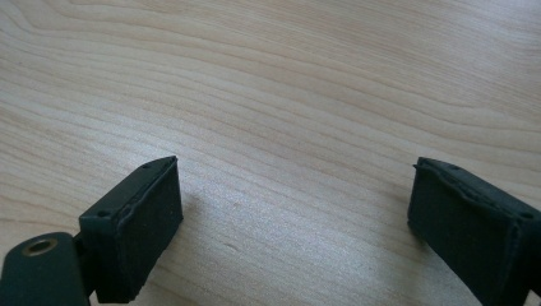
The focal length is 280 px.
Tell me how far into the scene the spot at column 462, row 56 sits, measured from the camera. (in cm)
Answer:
Close to 13.5 centimetres.
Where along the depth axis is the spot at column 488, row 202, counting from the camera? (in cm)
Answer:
Roughly 6.1 centimetres from the viewpoint.
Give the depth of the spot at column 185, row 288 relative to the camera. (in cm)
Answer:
I'd say 9.1 centimetres.
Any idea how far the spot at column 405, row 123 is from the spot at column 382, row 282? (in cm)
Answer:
That's roughly 6.5 centimetres.
